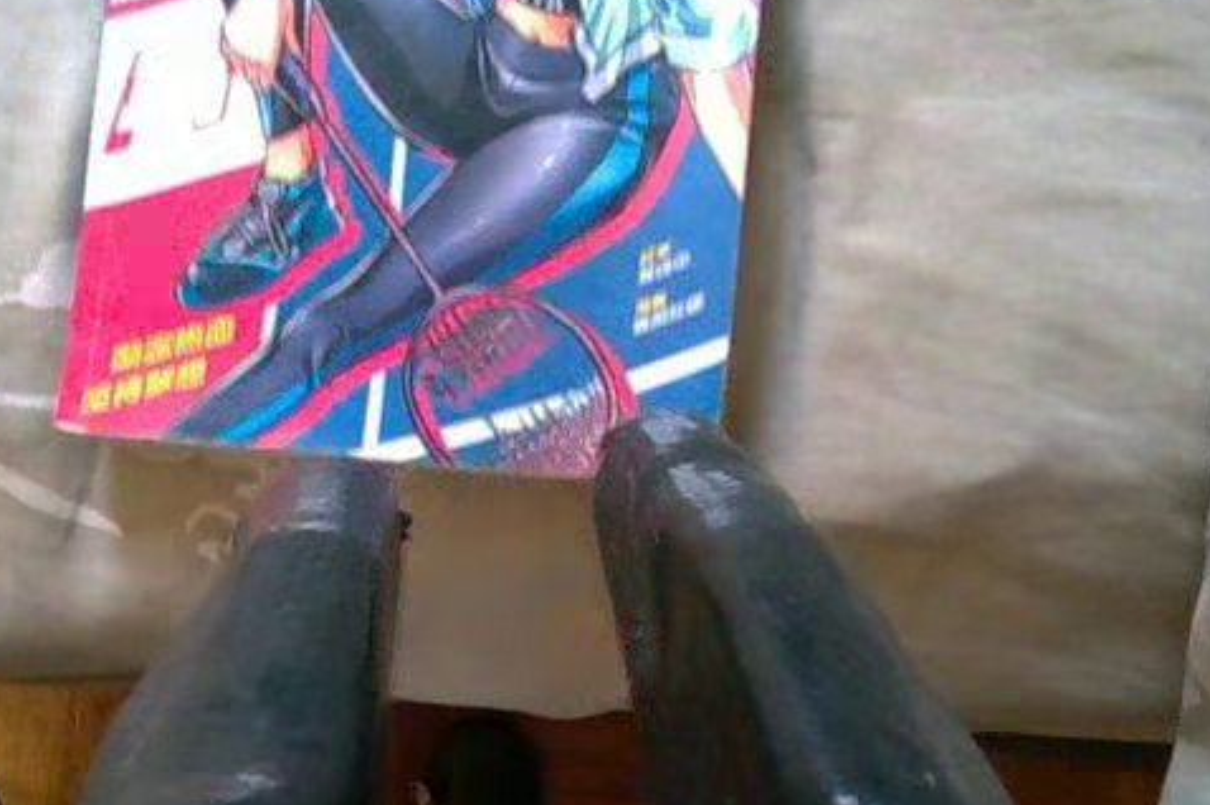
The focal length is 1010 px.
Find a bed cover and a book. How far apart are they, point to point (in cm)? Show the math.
Bed cover: at (1036, 165), depth ~ 21.9 cm
Book: at (411, 213), depth ~ 21.4 cm
Gap in the image plane ~ 13.6 cm
Depth gap = 21.9 - 21.4 = 0.5 cm
Total distance = sqrt(gap in the image plane**2 + depth gap**2) = sqrt(13.6**2 + 0.5**2) = 13.6 cm
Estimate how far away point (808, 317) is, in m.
0.219
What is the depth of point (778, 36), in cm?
21.9
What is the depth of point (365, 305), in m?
0.213
